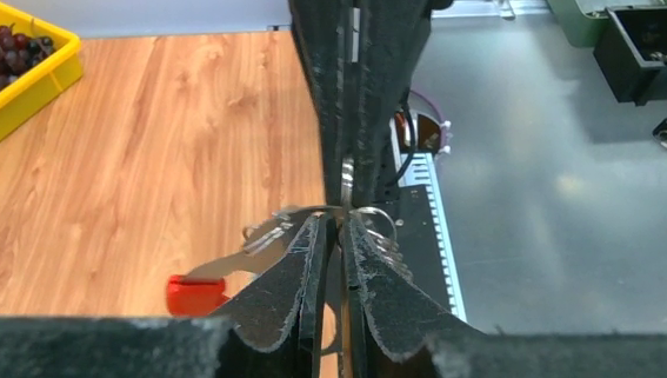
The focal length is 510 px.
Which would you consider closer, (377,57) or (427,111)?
(377,57)

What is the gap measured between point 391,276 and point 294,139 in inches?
22.69

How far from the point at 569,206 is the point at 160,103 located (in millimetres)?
551

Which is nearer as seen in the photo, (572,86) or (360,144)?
(360,144)

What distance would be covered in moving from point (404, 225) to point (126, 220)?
32.2 centimetres

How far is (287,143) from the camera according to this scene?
662mm

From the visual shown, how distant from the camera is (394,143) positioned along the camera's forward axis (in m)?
0.657

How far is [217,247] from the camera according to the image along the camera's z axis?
574 millimetres

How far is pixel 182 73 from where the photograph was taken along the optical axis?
0.742 meters

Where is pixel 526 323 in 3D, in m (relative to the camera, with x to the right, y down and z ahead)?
(0.195, 0.135, 0.518)

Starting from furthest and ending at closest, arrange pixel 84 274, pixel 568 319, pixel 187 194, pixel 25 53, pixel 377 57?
pixel 25 53, pixel 187 194, pixel 84 274, pixel 568 319, pixel 377 57

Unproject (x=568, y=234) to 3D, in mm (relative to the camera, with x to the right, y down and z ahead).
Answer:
(268, 52, 578)

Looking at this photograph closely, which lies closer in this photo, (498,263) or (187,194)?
(498,263)

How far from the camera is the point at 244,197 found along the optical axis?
613 mm

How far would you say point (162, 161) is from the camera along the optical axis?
25.46 inches

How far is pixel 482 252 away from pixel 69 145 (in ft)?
1.757

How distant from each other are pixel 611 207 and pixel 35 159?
71.5 centimetres

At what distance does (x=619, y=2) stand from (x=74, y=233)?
88.5 centimetres

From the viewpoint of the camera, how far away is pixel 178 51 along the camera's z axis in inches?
30.37

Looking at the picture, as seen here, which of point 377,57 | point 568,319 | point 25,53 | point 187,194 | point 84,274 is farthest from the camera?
point 25,53

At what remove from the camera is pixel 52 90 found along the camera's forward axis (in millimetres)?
697

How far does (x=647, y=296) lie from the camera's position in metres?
0.534

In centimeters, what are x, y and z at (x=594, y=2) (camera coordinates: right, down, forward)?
(43.5, -30.9, 82.5)
